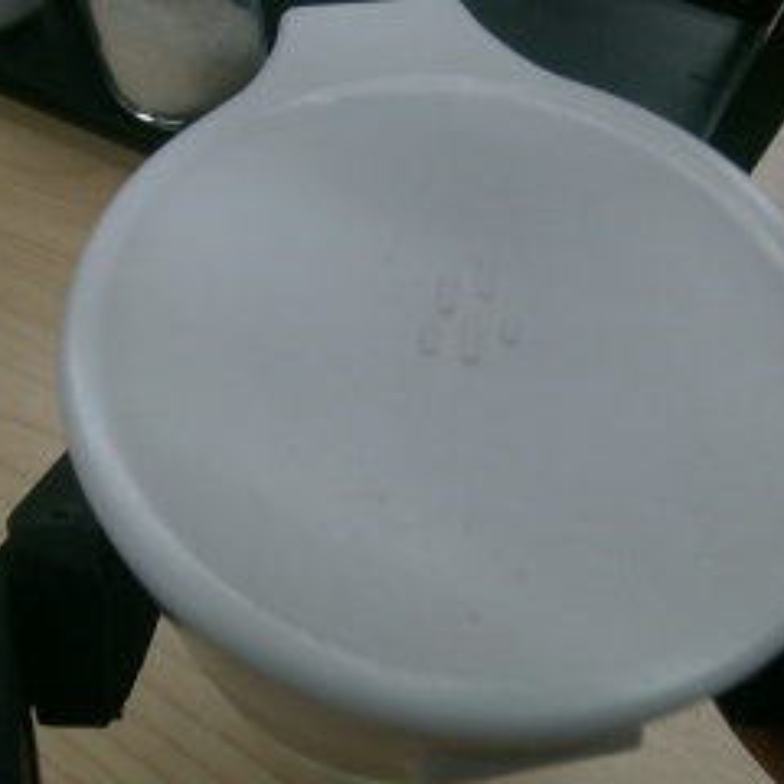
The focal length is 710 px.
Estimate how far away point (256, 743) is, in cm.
16.6
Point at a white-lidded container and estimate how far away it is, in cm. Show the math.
Pixel: (465, 406)
Edge pixels: (184, 133), (733, 683)
Size in pixels = √((733 − 184)² + (683 − 133)²) = 777 px
True size ≈ 7.9 cm
Depth = focal length × true size ÷ size in pixels = 710 × 7.9 ÷ 777 = 7.2 cm
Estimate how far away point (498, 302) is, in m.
0.07
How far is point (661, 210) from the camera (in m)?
0.08
